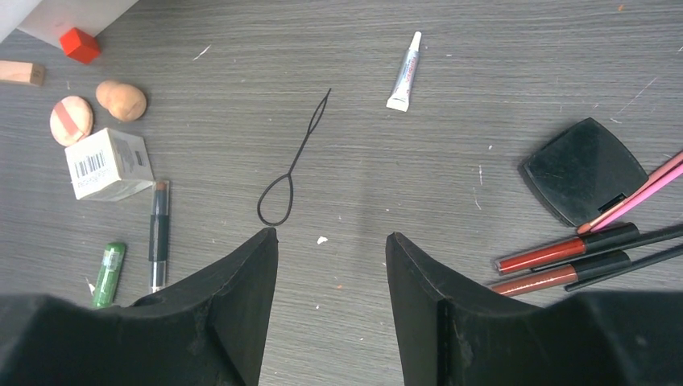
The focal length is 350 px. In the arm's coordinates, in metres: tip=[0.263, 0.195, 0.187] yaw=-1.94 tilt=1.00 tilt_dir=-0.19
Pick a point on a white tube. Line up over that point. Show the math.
White tube: at (404, 71)
Spot straight below the gripper: (384, 236)
Offset right in the image: about 0.022 m
Offset up in the image: about 0.147 m
Image right, in the arm's axes = (cos(yaw), sin(yaw)) = (cos(-1.94), sin(-1.94)) = (-0.361, -0.933)
Image up, in the arm's axes = (-sin(yaw), cos(yaw)) = (0.933, -0.361)
Move = offset right * image right + offset up * image up = 0.022 * (-0.361, -0.933) + 0.147 * (0.933, -0.361) = (0.129, -0.074) m
New position = tip + move = (0.263, 0.195) + (0.129, -0.074) = (0.392, 0.121) m
Length of the move = sqrt(0.129^2 + (-0.074)^2) = 0.149 m
Already lined up (within 0.02 m)? 0.149 >= 0.02, so no
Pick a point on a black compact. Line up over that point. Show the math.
Black compact: at (583, 170)
Spot straight below the gripper: (384, 236)
Offset right in the image: about 0.155 m
Offset up in the image: about 0.049 m
Image right, in the arm's axes = (cos(yaw), sin(yaw)) = (cos(-1.94), sin(-1.94)) = (-0.361, -0.933)
Image up, in the arm's axes = (-sin(yaw), cos(yaw)) = (0.933, -0.361)
Move = offset right * image right + offset up * image up = 0.155 * (-0.361, -0.933) + 0.049 * (0.933, -0.361) = (-0.010, -0.162) m
New position = tip + move = (0.263, 0.195) + (-0.010, -0.162) = (0.253, 0.033) m
Length of the move = sqrt((-0.010)^2 + (-0.162)^2) = 0.162 m
Already lined up (within 0.02 m)? 0.162 >= 0.02, so no
